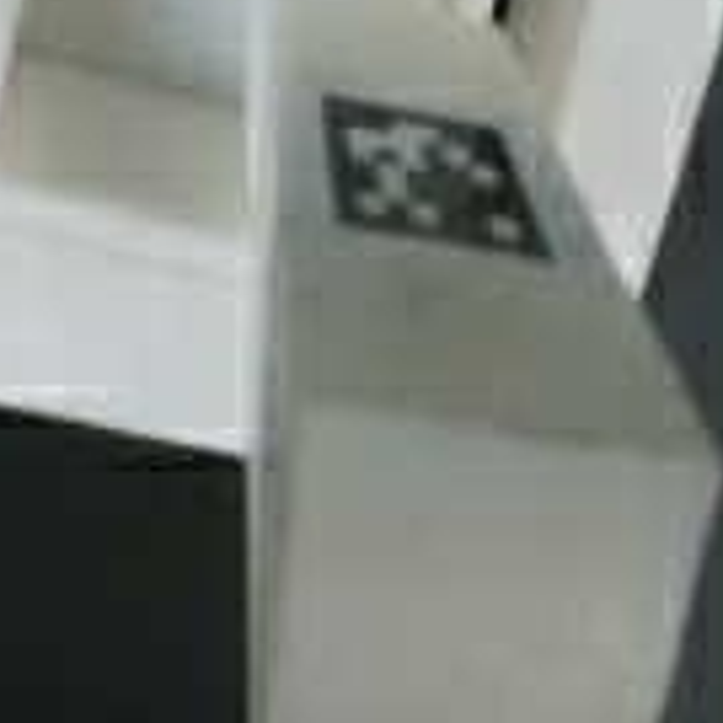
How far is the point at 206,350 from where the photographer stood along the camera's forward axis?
0.457 ft

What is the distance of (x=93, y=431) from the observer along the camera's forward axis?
0.584ft

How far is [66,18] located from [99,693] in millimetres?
101

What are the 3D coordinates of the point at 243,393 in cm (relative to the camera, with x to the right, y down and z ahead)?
(-2.0, 0.3, 14.2)

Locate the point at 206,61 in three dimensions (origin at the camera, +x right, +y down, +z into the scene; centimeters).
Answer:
(-2.8, -3.0, 15.0)

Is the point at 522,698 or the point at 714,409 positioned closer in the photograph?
the point at 522,698

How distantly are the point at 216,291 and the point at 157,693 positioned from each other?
3.66 inches

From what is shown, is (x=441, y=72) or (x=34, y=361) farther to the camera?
(x=34, y=361)

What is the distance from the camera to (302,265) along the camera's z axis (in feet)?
0.227

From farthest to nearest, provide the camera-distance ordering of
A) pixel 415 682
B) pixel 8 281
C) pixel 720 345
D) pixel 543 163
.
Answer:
pixel 720 345, pixel 8 281, pixel 543 163, pixel 415 682

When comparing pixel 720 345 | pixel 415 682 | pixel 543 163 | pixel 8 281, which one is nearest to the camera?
pixel 415 682

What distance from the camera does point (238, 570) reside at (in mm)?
196

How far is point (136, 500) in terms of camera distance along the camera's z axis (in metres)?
0.185

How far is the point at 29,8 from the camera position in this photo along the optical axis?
0.143 metres

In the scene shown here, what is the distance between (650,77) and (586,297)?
0.213 ft

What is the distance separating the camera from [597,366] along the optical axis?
0.068 m

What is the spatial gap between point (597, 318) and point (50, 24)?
10.8 centimetres

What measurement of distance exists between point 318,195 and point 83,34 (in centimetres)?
8.5

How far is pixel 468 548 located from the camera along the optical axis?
0.061 m

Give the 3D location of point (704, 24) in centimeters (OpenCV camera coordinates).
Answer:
(4.9, -2.7, 12.9)

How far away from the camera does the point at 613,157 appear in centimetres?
13.5

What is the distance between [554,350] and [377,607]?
1.8 cm

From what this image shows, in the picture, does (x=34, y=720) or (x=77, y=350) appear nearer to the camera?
(x=77, y=350)
